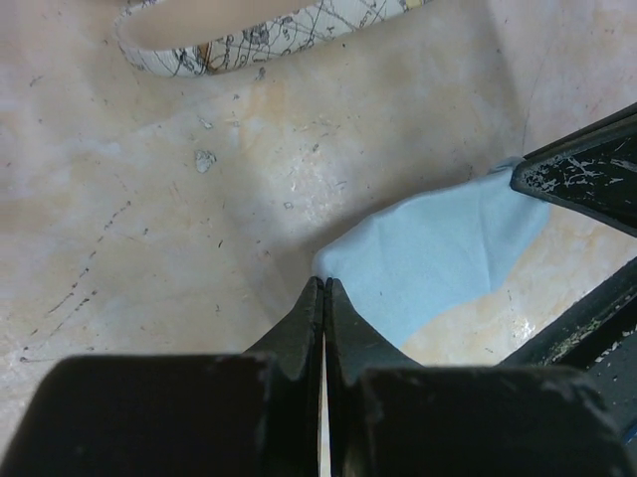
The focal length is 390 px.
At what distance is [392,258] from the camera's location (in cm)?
17.5

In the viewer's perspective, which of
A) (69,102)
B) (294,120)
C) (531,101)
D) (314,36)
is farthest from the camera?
(531,101)

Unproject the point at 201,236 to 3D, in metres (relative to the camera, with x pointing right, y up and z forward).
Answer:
(-0.049, 0.001, 0.157)

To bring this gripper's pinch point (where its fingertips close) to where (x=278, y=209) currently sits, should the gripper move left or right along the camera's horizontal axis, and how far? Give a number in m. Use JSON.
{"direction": "left", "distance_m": 0.021}

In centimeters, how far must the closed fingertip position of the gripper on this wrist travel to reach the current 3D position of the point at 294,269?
2.7

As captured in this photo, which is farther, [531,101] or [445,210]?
[531,101]

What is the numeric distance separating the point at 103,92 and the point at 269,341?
4.59 inches

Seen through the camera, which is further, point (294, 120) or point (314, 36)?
point (294, 120)

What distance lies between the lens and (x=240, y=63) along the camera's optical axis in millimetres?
111

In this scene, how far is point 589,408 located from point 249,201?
145 millimetres

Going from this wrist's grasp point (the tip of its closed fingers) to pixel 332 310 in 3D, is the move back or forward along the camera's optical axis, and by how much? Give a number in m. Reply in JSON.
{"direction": "back", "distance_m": 0.040}

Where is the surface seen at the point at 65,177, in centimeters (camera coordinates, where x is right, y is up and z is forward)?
(-9.4, 2.2, 13.9)

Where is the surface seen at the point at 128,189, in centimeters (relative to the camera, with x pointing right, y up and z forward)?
(-7.4, 1.9, 14.7)

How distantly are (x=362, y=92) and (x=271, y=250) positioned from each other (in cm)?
8.4

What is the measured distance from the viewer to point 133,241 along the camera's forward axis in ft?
0.487

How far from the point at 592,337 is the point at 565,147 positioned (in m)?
0.175

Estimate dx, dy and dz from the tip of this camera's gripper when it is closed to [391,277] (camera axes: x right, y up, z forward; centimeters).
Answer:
(3.0, 0.2, 2.7)

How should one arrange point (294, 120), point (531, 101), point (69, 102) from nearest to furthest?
point (69, 102), point (294, 120), point (531, 101)

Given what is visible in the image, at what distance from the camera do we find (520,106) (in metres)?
0.212

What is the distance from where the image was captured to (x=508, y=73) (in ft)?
0.682

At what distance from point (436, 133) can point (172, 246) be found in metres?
0.135

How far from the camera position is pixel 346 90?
0.576 ft

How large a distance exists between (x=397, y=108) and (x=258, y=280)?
104mm

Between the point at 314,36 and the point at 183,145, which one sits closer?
the point at 314,36

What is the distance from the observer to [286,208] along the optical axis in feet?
0.555

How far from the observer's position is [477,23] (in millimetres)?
199

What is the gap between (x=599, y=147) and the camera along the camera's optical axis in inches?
5.57
